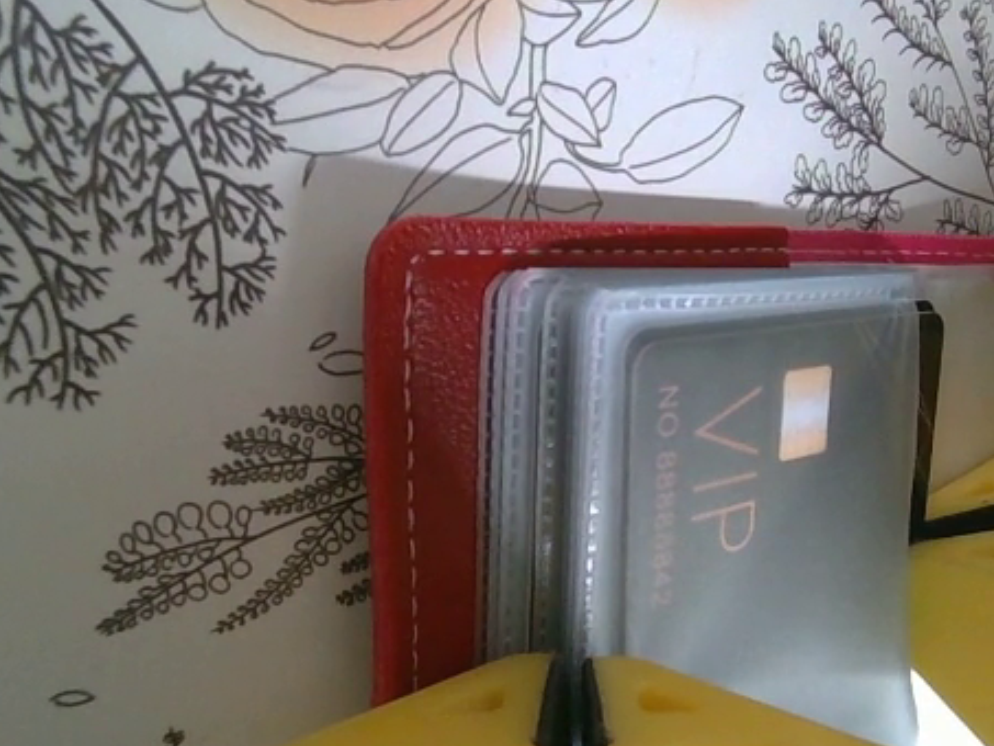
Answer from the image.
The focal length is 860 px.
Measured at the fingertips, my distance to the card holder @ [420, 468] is 1.2 inches.
